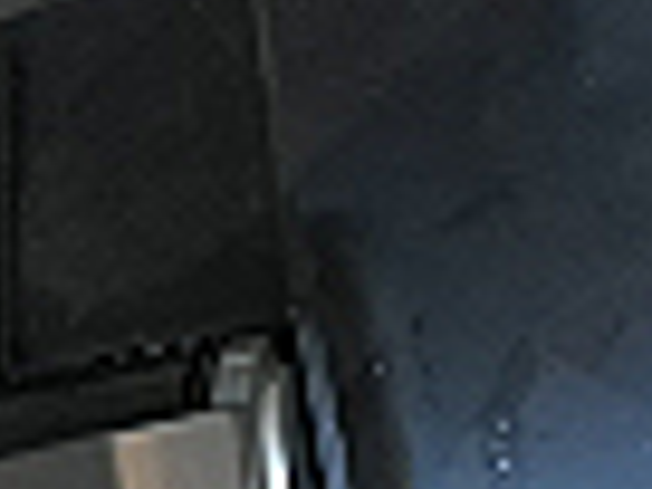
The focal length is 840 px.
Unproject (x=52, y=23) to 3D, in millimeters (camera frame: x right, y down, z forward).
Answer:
(-177, -143, 536)

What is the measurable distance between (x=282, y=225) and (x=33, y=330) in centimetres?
16.3

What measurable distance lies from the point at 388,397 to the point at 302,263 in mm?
79

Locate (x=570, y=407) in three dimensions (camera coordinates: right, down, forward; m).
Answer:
(0.105, 0.072, 0.380)

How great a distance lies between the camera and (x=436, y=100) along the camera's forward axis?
426 mm

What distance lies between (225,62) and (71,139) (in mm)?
104

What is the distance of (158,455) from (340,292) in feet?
0.577

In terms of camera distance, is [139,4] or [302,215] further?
[139,4]

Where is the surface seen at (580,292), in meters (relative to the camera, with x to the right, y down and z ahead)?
(0.110, 0.022, 0.392)

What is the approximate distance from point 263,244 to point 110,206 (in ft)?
0.323

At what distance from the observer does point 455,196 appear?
16.27 inches

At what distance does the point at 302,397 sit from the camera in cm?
36.0

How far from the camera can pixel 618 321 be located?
386 mm

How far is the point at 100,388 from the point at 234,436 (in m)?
0.080

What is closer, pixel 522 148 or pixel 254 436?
pixel 254 436

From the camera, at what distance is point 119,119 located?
50.1cm

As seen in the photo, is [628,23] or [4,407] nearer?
[4,407]

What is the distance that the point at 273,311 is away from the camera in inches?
17.48

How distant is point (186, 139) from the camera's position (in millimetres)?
486

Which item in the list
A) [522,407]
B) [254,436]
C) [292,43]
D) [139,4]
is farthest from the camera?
[139,4]

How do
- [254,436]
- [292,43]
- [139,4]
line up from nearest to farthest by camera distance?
[254,436] → [292,43] → [139,4]

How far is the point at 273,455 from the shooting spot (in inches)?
12.46

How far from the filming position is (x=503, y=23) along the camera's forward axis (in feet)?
1.402
